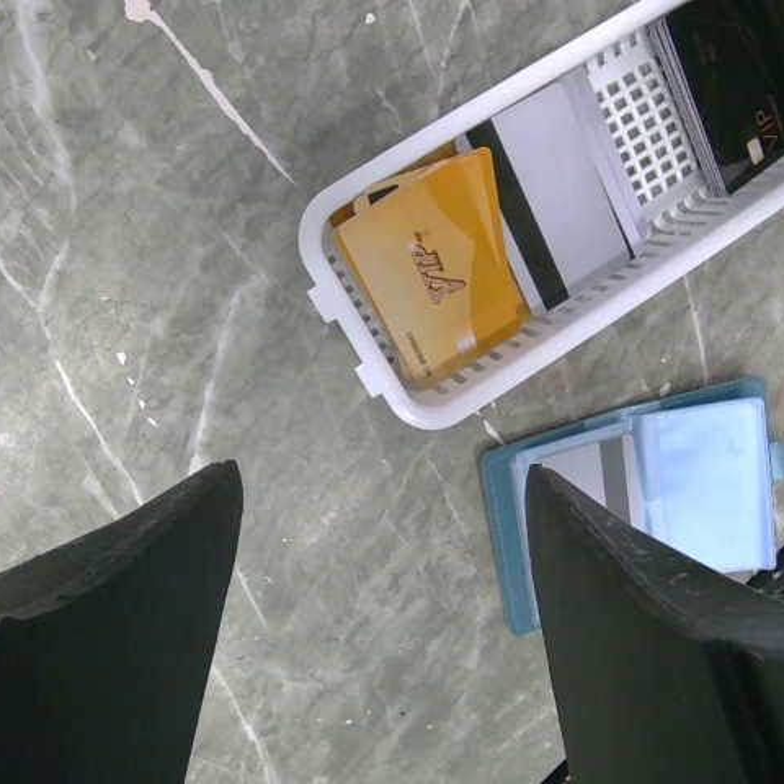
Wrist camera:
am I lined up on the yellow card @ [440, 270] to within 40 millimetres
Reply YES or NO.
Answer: NO
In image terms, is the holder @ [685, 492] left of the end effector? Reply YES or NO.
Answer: NO
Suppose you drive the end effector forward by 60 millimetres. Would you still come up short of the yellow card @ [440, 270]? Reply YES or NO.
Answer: YES
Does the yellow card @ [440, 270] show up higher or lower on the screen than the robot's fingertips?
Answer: higher
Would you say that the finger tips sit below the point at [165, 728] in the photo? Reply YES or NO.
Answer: NO
